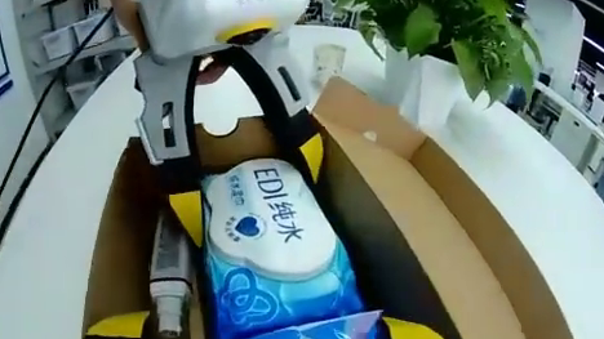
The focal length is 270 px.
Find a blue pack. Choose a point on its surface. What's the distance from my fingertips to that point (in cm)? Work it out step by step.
Where the fingertips would meet: pixel (286, 302), depth ≈ 12.8 cm
Blue pack: pixel (276, 264), depth ≈ 14.2 cm
Forward = object depth − fingertip depth = 14.2 − 12.8 = 1.4 cm
Right of the fingertips ≈ -0.5 cm
Down from the fingertips ≈ -1.6 cm
Total distance = √(forward² + right² + down²) = √(1.4² + (-0.5)² + (-1.6)²) = 2.2 cm
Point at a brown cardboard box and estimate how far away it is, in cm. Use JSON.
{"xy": [438, 258], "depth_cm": 12.8}
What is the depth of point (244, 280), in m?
0.143
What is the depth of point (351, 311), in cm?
13.7
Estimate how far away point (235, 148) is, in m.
0.222
